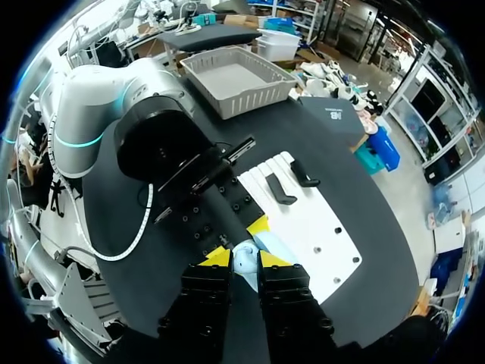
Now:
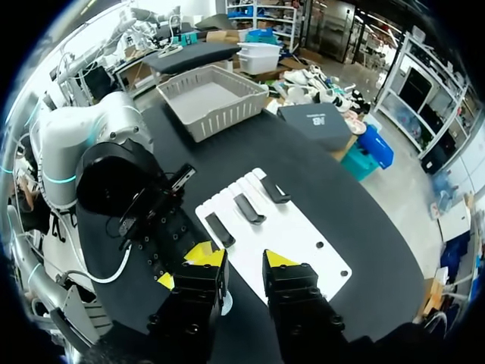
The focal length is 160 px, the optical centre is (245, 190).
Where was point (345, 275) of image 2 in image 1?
[356, 261]
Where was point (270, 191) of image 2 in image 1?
[298, 175]
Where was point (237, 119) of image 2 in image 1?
[265, 102]
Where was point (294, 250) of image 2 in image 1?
[316, 233]
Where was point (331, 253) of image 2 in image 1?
[346, 240]
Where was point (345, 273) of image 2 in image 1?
[357, 259]
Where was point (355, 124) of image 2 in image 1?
[367, 124]
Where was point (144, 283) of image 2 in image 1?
[159, 262]
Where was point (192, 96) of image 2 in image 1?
[216, 75]
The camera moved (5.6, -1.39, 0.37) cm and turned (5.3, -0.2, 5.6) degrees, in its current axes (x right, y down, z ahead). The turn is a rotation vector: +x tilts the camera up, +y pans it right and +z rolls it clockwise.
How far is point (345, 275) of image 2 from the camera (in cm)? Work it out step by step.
In image 1: (356, 261)
Lens distortion: too large to triangulate
Estimated depth ~ 22.3 cm
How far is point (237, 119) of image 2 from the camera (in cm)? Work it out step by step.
In image 1: (265, 102)
Lens distortion: too large to triangulate
Estimated depth ~ 40.5 cm
